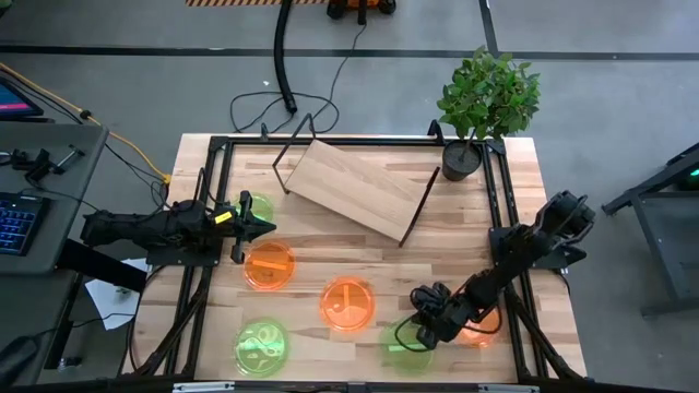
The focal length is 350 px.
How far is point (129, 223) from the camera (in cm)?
86.2
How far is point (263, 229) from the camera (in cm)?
86.9
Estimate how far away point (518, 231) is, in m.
0.89
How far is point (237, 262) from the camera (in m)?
0.84
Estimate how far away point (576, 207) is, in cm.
65.6
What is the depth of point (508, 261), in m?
0.71
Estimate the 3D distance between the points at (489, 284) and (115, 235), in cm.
93.8
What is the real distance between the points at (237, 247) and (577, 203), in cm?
72.6
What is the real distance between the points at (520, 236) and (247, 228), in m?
0.68
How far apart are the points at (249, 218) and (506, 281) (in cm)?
60.5
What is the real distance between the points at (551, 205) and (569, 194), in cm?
3.8
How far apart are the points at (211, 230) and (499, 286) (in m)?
0.68
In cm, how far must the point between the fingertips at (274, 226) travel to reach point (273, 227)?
0.7
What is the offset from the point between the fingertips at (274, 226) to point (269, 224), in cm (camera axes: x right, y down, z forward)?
-1.3, -0.6, -0.6
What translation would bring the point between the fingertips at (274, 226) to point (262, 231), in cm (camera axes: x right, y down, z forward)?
-3.0, 1.4, -0.3
